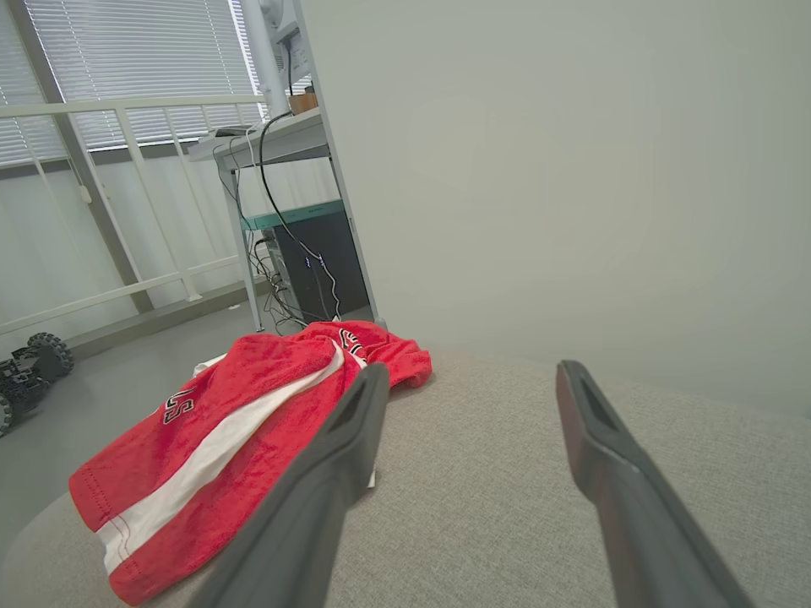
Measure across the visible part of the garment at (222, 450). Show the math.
True size ≈ 34.4 cm
Opposite edges: (105, 545), (376, 326)
Apparent size = sqrt((376 - 105)^2 + (545 - 326)^2) = 348 px
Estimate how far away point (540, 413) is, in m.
0.372
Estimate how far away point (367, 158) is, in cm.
90.7
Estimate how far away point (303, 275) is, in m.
1.659
